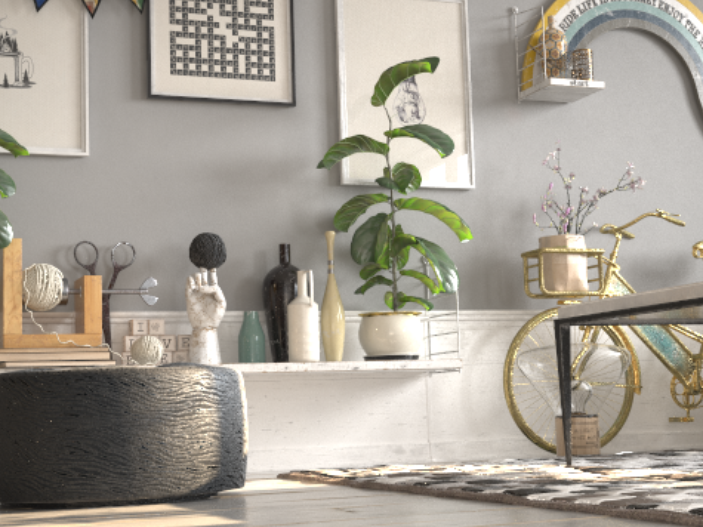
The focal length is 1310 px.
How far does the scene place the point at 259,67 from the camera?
5.06 meters

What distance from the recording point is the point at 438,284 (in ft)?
16.0

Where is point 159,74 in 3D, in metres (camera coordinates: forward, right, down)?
(4.91, -0.72, -0.70)

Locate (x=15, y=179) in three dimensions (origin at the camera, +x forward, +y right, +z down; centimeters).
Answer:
(470, -119, -30)

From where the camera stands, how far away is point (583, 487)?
115 inches

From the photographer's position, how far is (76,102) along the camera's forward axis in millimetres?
4784

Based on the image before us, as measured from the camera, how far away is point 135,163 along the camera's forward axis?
191 inches

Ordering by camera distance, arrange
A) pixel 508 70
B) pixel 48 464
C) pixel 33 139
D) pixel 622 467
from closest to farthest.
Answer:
pixel 48 464 < pixel 622 467 < pixel 33 139 < pixel 508 70

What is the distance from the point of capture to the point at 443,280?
4.78m

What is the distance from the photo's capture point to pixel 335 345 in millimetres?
4795

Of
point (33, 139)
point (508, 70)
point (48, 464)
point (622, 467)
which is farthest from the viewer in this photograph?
point (508, 70)

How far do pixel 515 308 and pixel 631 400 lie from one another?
1.95 ft

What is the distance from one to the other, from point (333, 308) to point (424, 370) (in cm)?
51

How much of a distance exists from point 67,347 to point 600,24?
2.69m

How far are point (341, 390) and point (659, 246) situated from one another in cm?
160

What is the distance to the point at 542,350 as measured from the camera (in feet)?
15.9

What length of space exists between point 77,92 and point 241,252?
0.84 meters

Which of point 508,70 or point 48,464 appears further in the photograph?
point 508,70

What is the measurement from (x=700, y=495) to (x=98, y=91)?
2.99m

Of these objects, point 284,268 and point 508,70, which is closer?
point 284,268

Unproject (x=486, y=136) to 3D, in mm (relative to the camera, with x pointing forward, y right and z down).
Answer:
(5399, 558, -523)

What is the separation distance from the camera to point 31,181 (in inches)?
186

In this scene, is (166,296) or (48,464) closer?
(48,464)
